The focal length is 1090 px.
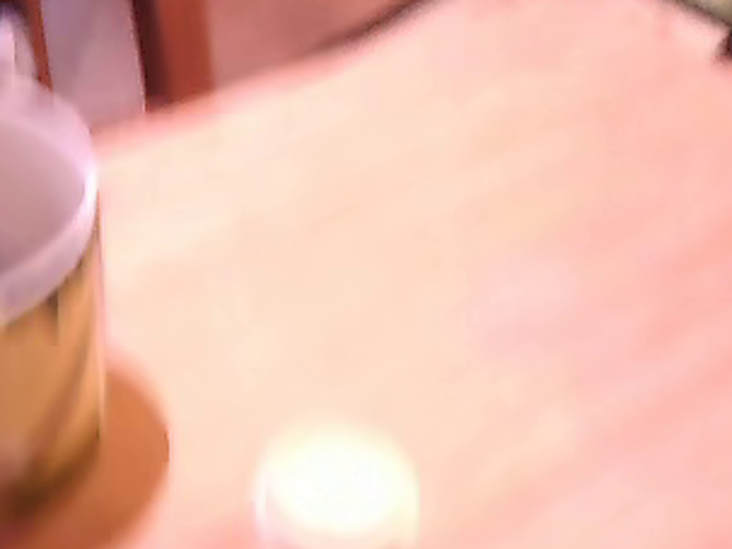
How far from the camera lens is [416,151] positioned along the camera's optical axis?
38.5cm

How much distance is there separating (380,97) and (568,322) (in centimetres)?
11.9

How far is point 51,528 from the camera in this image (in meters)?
0.27

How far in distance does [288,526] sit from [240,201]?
0.511ft

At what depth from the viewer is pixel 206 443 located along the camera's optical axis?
289 mm

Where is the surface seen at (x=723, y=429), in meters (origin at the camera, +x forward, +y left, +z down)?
(0.309, -0.098, 0.043)

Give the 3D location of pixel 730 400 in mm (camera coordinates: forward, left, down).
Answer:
(317, -103, 36)

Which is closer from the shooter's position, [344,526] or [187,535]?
[344,526]

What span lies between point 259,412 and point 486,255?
9.6 cm

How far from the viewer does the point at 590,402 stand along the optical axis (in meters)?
0.31

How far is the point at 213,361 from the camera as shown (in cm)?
31.0

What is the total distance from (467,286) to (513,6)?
6.24 inches

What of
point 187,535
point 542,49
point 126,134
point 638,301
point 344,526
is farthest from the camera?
point 542,49

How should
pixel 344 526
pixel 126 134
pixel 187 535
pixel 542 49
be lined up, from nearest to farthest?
1. pixel 344 526
2. pixel 187 535
3. pixel 126 134
4. pixel 542 49

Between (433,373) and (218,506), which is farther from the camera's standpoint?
(433,373)

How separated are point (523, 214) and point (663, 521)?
120 mm

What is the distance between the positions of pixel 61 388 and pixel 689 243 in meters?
0.21

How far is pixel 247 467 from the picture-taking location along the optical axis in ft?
0.93

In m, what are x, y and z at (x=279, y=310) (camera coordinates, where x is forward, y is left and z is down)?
(0.327, 0.026, 0.011)

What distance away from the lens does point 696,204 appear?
37.7 cm

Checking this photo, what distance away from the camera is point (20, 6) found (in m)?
1.35

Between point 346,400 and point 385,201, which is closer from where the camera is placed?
point 346,400

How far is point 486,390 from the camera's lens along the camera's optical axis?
0.31m
